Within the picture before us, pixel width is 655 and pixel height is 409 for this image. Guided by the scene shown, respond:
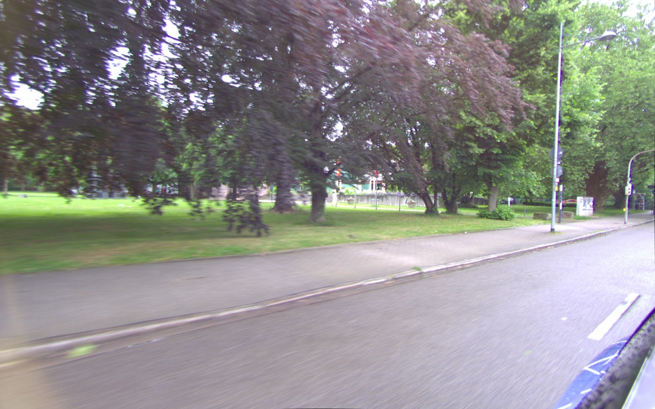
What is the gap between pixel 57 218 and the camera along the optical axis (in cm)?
1346

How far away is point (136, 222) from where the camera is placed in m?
12.8

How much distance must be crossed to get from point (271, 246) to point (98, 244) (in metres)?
3.86

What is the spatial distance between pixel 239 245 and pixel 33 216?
439 inches

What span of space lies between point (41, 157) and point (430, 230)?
16473 millimetres

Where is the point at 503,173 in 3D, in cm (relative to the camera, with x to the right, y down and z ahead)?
(1139, -164, 2136)

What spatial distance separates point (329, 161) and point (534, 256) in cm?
797

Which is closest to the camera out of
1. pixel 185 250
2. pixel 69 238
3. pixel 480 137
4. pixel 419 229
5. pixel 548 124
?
pixel 185 250

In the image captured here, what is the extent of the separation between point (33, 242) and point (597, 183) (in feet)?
158

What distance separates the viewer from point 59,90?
4.78 metres

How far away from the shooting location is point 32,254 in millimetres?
6413

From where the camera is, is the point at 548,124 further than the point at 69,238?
Yes

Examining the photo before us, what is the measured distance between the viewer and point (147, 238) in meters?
8.75

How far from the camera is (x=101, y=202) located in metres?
25.2

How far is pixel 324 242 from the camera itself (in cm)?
960

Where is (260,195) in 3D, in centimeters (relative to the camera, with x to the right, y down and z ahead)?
(-177, -15, 952)

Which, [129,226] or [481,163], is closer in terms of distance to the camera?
[129,226]

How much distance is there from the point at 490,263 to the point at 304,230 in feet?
19.5

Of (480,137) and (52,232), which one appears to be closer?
(52,232)

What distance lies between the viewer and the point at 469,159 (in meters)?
20.4

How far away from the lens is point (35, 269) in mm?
5559

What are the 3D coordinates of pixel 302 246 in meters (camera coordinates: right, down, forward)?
(-0.55, 1.17, 9.02)

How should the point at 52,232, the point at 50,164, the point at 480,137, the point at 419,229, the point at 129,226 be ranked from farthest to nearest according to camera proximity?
the point at 480,137
the point at 50,164
the point at 419,229
the point at 129,226
the point at 52,232
